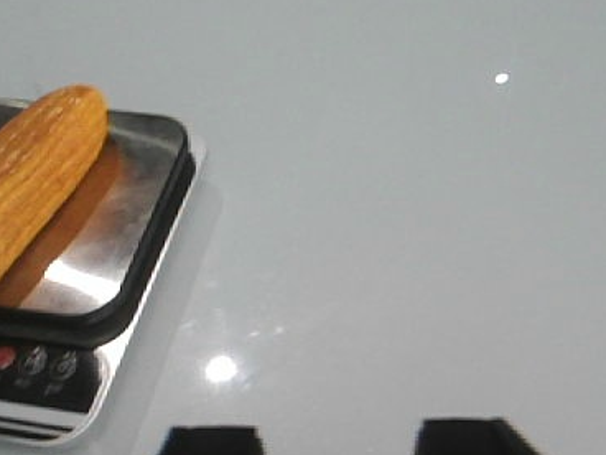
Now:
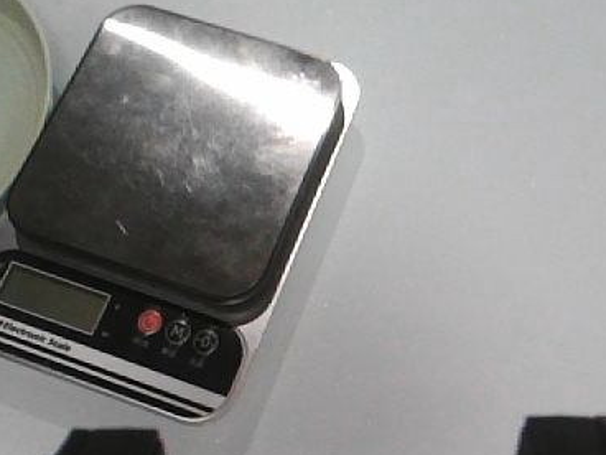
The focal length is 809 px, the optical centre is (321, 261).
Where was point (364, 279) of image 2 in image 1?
[229, 304]
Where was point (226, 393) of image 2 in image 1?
[87, 410]
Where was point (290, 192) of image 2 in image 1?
[143, 219]
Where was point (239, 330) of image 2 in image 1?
[99, 350]
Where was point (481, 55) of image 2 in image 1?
[319, 118]
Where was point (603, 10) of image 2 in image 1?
[420, 76]
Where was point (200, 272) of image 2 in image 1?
[52, 297]
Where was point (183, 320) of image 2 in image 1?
[38, 351]
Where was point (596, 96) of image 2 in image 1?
[426, 136]
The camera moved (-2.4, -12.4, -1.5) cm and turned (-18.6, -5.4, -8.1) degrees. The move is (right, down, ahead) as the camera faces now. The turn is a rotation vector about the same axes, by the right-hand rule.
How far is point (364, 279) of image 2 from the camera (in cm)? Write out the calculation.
Match in image 1: (229, 304)
Lens distortion: small
Corrected for the turn = (229, 304) rotated by (18.6, 5.4, 8.1) degrees = (318, 28)
Parallax in y = 28 - 279 = -251 px
Pixels from centre = 28 - 261 = -233 px
Depth = (focal length · move down - pixels from centre · move ahead) / parallax = (809 · (-12.4) - (-233) · (-1.5)) / (-251) = (-10031.6 - 349.5) / (-251) = -10381.1 / (-251) = 41.4 cm
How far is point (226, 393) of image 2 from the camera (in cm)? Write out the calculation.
Match in image 1: (87, 410)
Lens distortion: small
Corrected for the turn = (87, 410) rotated by (18.6, 5.4, 8.1) degrees = (168, 117)
Parallax in y = 117 - 393 = -276 px
Pixels from centre = 117 - 261 = -144 px
Depth = (focal length · move down - pixels from centre · move ahead) / parallax = (809 · (-12.4) - (-144) · (-1.5)) / (-276) = (-10031.6 - 216) / (-276) = -10247.6 / (-276) = 37.1 cm
